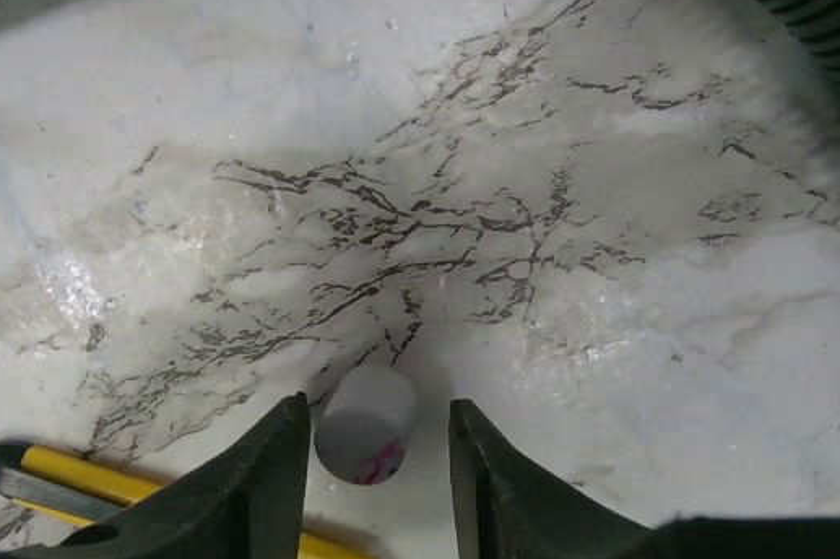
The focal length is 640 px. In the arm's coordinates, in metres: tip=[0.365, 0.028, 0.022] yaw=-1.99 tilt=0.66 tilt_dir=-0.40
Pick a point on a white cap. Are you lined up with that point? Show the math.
White cap: at (363, 428)
Going straight down, the gripper lands at: (378, 416)
Offset right in the image ≈ -0.002 m
Offset up in the image ≈ 0.001 m
Image right, in the arm's axes = (cos(yaw), sin(yaw)) = (cos(-1.99), sin(-1.99)) = (-0.407, -0.913)
Image up, in the arm's axes = (-sin(yaw), cos(yaw)) = (0.913, -0.407)
Move = offset right × image right + offset up × image up = -0.002 × (-0.407, -0.913) + 0.001 × (0.913, -0.407) = (0.002, 0.001) m
Target = tip + move = (0.365, 0.028) + (0.002, 0.001) = (0.367, 0.029) m
Distance to move = √(0.002² + 0.001²) = 0.002 m
Lined up (within 0.02 m)? 0.002 < 0.02, so yes
